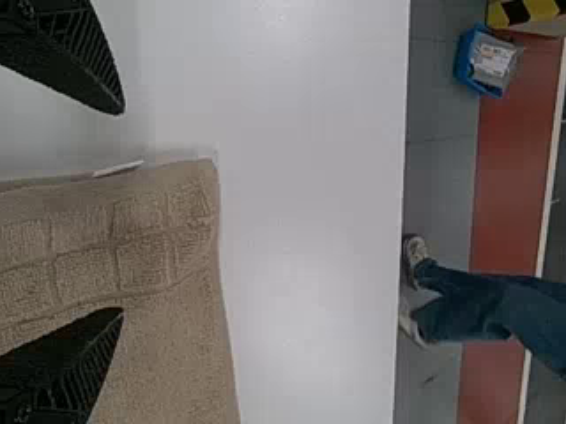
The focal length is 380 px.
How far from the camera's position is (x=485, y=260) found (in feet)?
7.078

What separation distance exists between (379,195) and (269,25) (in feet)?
0.541

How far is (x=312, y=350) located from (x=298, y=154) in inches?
6.48

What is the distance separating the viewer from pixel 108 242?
0.700 ft

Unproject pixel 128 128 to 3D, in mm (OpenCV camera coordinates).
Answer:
(-85, -46, 209)

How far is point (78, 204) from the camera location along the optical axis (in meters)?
0.200

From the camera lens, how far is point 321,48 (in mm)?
270

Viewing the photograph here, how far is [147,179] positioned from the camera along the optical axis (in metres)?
0.218

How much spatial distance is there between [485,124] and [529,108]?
0.462 m

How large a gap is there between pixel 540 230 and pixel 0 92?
2.963m

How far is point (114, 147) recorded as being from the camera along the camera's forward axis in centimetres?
20.6

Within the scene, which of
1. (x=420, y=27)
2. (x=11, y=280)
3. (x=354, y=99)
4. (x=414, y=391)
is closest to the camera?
(x=11, y=280)

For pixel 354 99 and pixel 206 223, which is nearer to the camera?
pixel 206 223

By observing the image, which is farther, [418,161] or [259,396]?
[418,161]

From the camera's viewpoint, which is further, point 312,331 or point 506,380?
point 506,380

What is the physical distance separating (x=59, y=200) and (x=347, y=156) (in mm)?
202

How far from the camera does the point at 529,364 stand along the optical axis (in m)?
2.807

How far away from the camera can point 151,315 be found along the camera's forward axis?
23.5 centimetres

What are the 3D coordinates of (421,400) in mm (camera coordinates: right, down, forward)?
(730, 993, 2021)

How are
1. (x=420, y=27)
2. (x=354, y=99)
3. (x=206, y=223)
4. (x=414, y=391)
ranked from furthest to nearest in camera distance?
(x=414, y=391) → (x=420, y=27) → (x=354, y=99) → (x=206, y=223)

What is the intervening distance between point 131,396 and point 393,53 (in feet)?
1.037

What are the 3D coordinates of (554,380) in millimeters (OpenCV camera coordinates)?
(2226, 1387, 3157)

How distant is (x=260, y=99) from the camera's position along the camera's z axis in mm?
251
